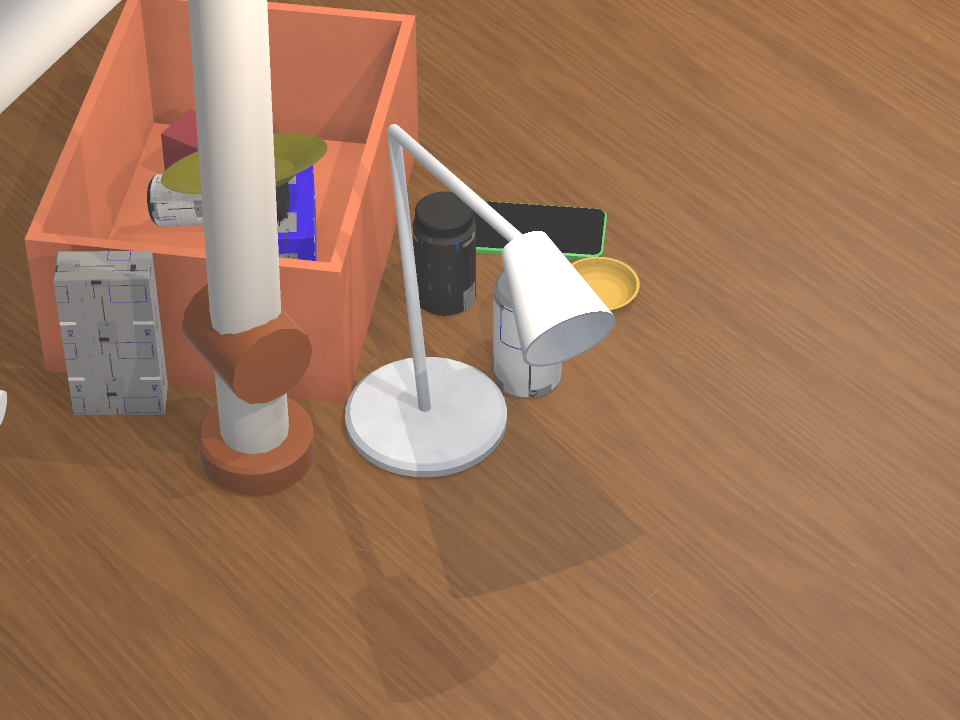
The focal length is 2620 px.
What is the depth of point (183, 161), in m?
2.592
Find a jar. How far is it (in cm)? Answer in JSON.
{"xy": [445, 253], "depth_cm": 254.6}
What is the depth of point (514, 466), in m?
2.461
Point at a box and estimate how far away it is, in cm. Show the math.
Location: (111, 332)
Edge pixels: (62, 338), (160, 327)
Size in pixels = sqrt((160 - 62)^2 + (338 - 327)^2) = 99 px
Actual size: about 9.3 cm
Depth = focal length * actual size / size in pixels = 2620 * 9.3 / 99 = 246.1 cm
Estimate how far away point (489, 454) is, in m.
2.465
